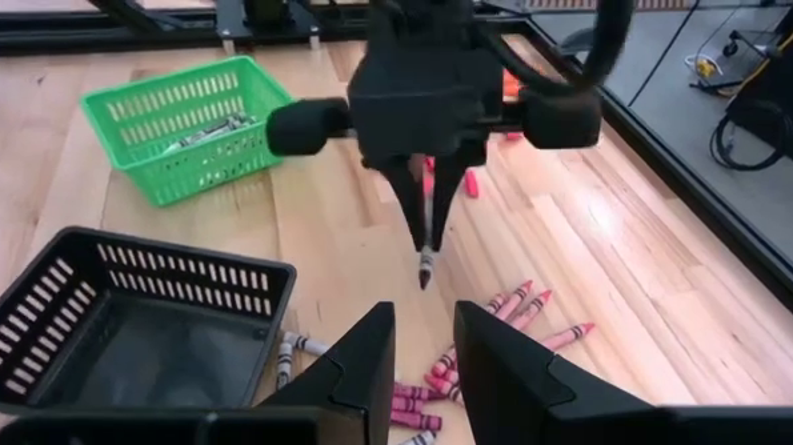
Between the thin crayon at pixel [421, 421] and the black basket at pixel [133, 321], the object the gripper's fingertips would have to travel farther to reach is the black basket.
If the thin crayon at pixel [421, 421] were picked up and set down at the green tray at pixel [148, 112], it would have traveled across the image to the left.
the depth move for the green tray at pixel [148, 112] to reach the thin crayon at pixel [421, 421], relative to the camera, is closer
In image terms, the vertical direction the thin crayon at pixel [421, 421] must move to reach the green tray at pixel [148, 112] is up.
